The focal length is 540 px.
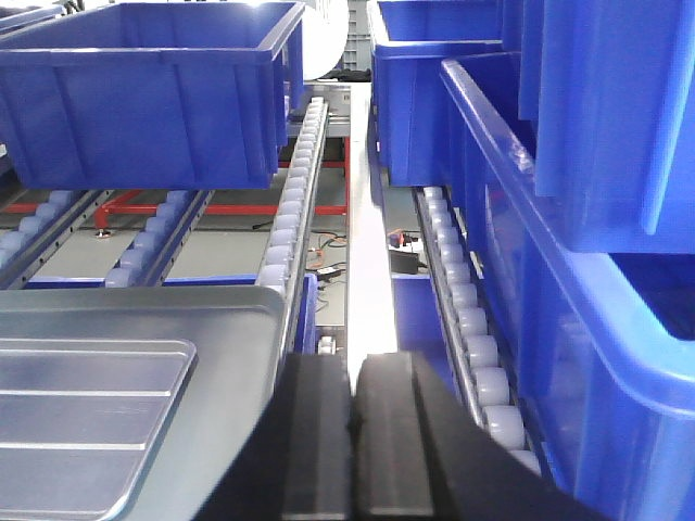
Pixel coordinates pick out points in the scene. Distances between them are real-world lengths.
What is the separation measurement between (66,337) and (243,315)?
12.5 centimetres

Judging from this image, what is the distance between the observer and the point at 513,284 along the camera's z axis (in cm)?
36.4

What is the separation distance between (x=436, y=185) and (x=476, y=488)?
0.605 m

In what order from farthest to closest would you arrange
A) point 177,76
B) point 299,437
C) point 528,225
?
1. point 177,76
2. point 528,225
3. point 299,437

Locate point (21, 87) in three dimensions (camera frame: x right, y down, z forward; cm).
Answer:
(-35.8, -16.9, 59.6)

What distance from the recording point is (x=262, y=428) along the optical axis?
0.282 ft

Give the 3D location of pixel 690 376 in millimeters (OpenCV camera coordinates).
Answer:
(101, 40, 160)

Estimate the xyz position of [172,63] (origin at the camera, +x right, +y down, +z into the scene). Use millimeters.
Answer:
(-185, -188, 573)

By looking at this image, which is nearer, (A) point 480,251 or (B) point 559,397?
(B) point 559,397

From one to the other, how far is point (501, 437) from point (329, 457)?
29.4cm

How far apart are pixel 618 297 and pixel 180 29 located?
86.5 centimetres

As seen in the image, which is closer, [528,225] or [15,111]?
[528,225]

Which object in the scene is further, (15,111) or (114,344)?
(15,111)

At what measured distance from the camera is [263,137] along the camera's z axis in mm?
628

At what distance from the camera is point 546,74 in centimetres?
21.2

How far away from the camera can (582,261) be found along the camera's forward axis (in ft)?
0.705

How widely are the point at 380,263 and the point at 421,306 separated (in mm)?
663

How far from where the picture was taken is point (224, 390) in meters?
0.339

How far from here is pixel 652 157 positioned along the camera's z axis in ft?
0.645

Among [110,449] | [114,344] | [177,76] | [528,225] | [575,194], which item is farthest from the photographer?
[177,76]

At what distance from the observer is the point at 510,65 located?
0.539 metres

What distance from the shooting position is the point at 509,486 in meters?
0.070
